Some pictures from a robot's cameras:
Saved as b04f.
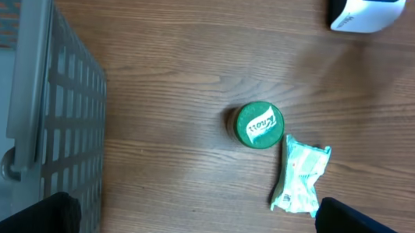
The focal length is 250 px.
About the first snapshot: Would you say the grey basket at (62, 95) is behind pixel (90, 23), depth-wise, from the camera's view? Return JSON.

{"result": false}

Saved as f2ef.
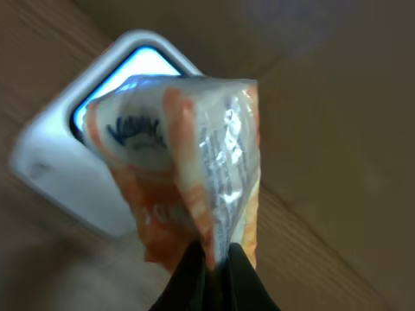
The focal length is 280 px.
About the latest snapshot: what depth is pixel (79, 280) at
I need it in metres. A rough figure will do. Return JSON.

{"result_m": 0.20}

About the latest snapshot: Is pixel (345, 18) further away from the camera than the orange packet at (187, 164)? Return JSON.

{"result": true}

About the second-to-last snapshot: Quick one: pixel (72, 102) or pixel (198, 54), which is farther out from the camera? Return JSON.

{"result": "pixel (198, 54)"}

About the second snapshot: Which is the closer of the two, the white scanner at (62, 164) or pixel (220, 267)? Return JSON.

{"result": "pixel (220, 267)"}

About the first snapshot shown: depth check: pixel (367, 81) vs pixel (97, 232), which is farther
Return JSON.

{"result": "pixel (367, 81)"}

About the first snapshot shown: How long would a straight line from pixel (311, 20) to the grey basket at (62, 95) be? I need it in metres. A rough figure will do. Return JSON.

{"result_m": 0.41}

